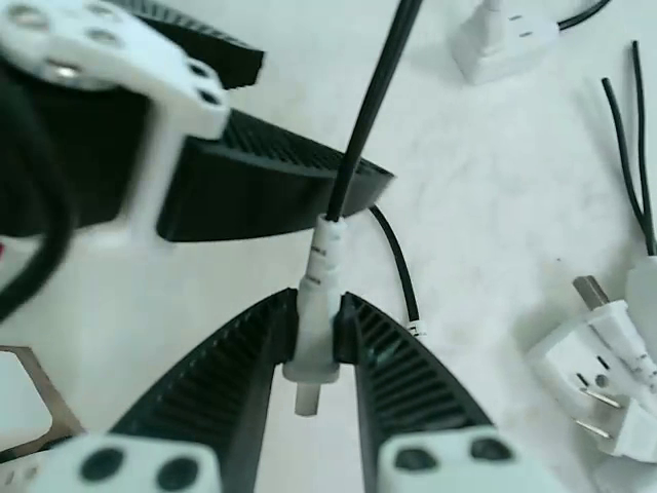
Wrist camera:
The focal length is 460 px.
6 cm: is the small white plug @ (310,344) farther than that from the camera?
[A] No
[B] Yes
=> B
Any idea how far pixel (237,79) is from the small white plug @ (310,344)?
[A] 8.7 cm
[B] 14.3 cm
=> A
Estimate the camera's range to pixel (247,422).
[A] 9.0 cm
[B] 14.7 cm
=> A
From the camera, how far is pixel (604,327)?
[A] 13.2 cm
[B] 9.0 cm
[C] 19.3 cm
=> C
